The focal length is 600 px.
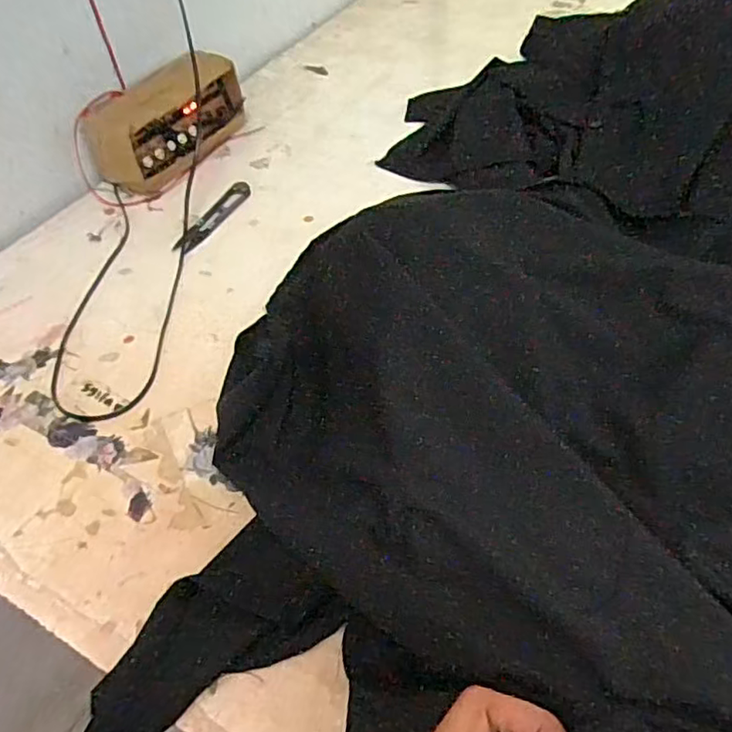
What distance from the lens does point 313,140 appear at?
71.2cm

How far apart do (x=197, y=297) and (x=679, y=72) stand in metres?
0.528

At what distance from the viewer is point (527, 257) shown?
467 mm

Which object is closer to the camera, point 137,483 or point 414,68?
point 137,483

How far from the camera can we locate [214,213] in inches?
24.74

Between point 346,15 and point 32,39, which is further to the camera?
point 346,15

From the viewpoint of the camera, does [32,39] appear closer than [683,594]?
No

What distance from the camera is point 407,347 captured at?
0.422 m

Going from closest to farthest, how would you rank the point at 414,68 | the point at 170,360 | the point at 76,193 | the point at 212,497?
the point at 212,497
the point at 170,360
the point at 76,193
the point at 414,68

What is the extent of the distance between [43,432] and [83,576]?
133mm

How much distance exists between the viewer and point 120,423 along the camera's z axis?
0.473 m

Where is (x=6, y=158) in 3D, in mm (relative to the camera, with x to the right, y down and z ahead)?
(-350, -202, 591)

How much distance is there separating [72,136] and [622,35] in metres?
0.600

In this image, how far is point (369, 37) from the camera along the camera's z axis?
866 millimetres

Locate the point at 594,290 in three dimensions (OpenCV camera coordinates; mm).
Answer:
(174, -57, 451)

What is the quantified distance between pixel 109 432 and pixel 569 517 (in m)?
0.344

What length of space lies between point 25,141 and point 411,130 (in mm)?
408

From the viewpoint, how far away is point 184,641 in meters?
0.365

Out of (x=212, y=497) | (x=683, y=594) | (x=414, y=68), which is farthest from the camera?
(x=414, y=68)

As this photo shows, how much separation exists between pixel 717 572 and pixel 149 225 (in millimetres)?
578

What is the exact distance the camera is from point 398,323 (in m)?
0.433

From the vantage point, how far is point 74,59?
0.614m

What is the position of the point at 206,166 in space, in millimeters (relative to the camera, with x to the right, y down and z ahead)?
(-182, -228, 689)
